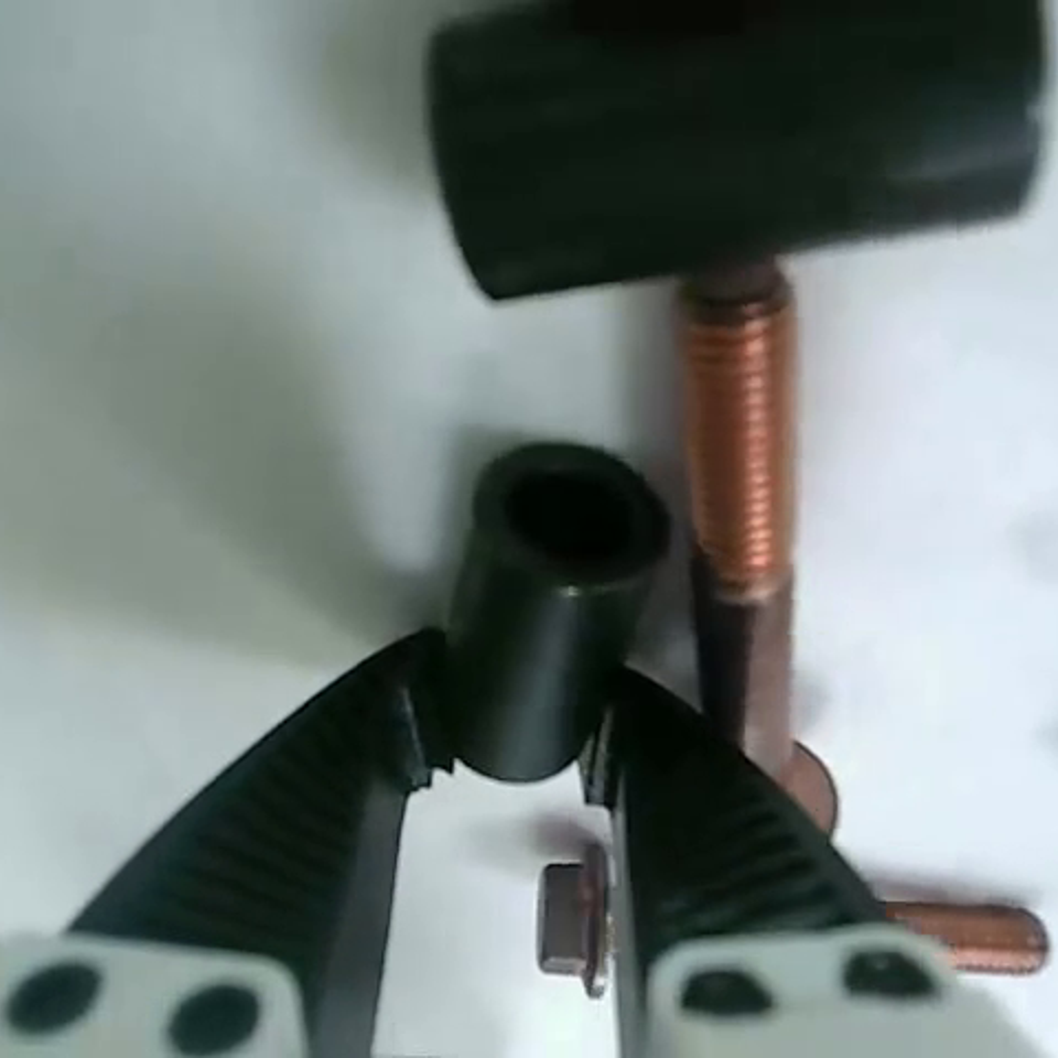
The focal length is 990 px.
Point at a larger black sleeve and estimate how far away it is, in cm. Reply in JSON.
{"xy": [732, 135], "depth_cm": 6.6}
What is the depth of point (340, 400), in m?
0.100
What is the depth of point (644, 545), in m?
0.098
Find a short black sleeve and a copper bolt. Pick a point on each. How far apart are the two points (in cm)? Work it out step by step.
Short black sleeve: pixel (547, 609), depth ≈ 9.7 cm
Copper bolt: pixel (737, 439), depth ≈ 8.8 cm
Gap in the image plane ≈ 2.3 cm
Depth gap = 9.7 - 8.8 = 0.9 cm
Distance = sqrt(gap in the image plane^2 + depth gap^2) = sqrt(2.3^2 + 0.9^2) = 2.5 cm
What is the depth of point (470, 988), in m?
0.201
